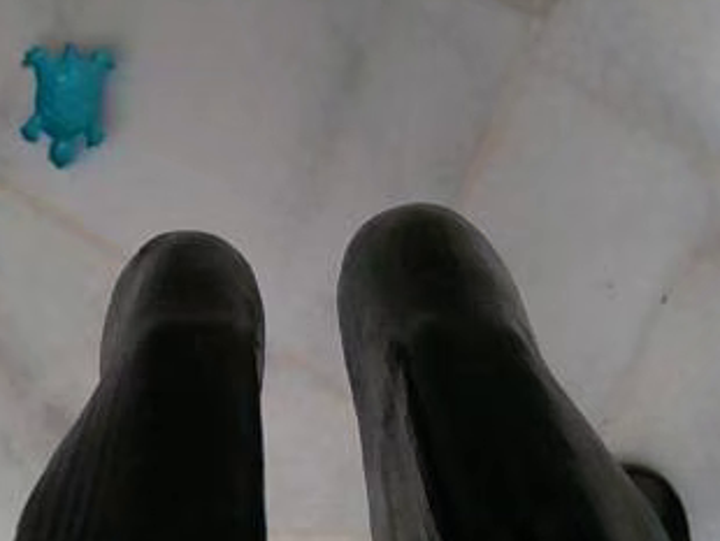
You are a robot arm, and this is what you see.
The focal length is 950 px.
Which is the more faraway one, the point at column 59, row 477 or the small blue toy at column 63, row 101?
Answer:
The small blue toy at column 63, row 101 lies farther out.
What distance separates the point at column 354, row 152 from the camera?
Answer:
Its depth is about 0.670 meters.
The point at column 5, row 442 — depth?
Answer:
Roughly 0.705 meters from the viewpoint.
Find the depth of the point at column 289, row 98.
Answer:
Roughly 0.674 meters from the viewpoint.
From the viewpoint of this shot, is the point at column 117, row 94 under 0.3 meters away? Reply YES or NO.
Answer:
NO
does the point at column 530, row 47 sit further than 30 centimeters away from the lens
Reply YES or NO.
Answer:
YES
